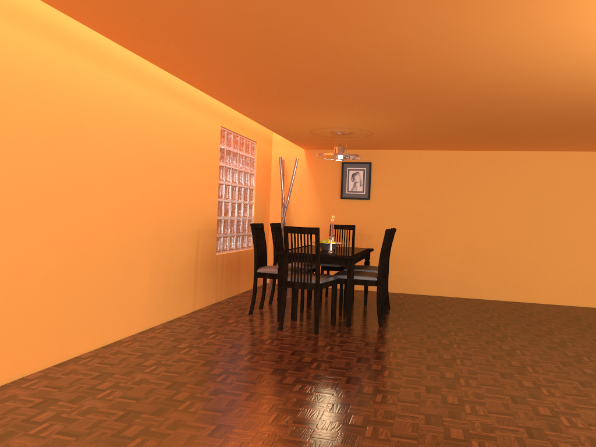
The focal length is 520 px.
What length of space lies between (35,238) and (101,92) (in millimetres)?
1018

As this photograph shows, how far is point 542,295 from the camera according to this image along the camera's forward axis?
5809 mm

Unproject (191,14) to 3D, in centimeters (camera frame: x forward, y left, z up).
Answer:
(217, 45, 88)

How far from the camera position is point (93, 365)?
288 cm

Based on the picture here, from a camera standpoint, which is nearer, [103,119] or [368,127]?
[103,119]

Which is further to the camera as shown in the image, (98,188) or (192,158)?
(192,158)

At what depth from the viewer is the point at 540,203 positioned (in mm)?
5809

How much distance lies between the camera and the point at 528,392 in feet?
8.94

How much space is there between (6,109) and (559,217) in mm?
5445

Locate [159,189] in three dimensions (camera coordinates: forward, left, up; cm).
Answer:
(389, 105, 26)

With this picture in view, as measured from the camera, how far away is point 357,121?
4.47 m

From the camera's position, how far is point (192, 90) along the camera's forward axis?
14.3 feet

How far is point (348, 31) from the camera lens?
230cm

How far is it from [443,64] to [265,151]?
3790 mm

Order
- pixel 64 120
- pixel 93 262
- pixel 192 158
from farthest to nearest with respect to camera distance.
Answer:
1. pixel 192 158
2. pixel 93 262
3. pixel 64 120

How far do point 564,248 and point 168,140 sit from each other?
14.6ft

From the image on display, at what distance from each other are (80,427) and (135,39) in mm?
1781

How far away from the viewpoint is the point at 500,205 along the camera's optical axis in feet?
19.4

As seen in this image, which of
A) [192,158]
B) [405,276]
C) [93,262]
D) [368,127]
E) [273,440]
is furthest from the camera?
[405,276]

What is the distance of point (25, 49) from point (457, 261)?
4906 millimetres

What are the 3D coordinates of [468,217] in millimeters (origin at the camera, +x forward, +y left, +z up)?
(6000, -1986, 71)

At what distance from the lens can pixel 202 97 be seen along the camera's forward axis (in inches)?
179

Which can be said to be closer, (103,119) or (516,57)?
(516,57)
